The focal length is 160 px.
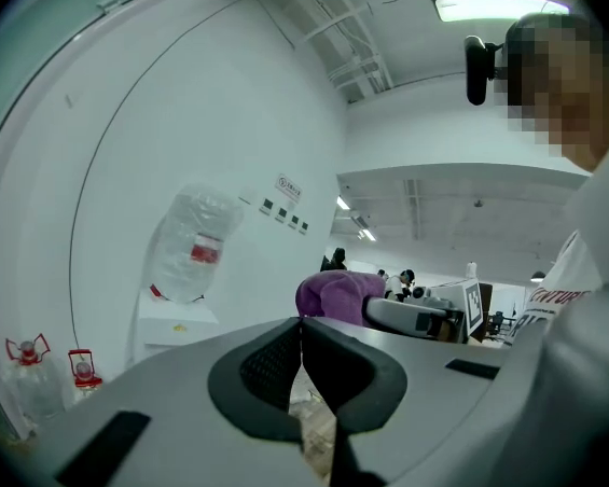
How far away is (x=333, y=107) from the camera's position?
4.574 ft

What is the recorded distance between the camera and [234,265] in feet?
2.751

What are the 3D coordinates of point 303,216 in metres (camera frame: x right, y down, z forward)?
(-0.008, -0.209, 1.216)

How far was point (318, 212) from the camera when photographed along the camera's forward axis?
1354 mm

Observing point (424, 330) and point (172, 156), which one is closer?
point (424, 330)

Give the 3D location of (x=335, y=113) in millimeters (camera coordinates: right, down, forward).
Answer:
(343, -1369, 1428)

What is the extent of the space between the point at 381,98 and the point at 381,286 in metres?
2.284

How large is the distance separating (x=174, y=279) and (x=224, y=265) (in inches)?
13.64

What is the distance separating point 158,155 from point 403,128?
1836 millimetres

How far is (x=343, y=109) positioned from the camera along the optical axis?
5.069 feet

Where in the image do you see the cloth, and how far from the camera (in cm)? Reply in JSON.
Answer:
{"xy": [338, 295], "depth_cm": 14.9}

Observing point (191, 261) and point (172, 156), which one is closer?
point (191, 261)

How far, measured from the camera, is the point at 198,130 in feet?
1.927

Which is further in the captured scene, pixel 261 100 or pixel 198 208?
pixel 261 100

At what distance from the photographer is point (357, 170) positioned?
1.410 meters

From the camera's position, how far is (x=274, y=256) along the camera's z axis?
41.20 inches

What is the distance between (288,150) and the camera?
1.023 meters

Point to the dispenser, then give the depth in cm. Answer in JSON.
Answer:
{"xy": [172, 321], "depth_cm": 40.2}

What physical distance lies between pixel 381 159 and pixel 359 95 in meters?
1.132
